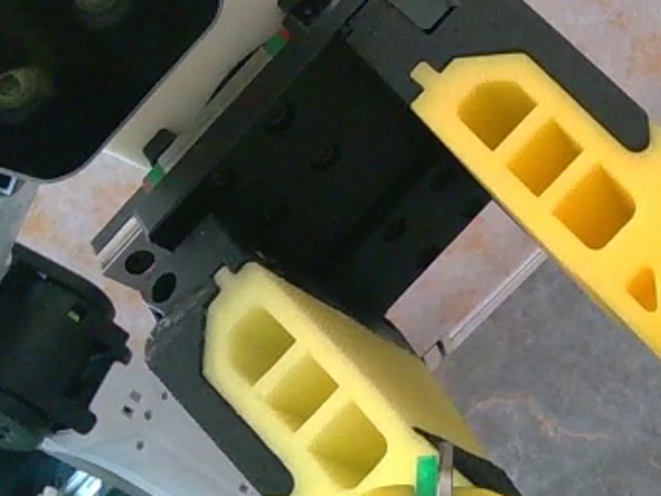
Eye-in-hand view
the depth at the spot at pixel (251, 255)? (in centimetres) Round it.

Approx. 13 centimetres

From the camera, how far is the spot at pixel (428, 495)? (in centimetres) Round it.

Approx. 9 centimetres

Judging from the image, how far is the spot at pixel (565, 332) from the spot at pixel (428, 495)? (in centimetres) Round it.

Approx. 62 centimetres

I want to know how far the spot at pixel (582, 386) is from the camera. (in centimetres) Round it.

Approx. 61 centimetres

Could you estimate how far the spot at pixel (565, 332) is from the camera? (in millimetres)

Approx. 672 millimetres

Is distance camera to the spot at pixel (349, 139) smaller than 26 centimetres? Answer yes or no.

Yes

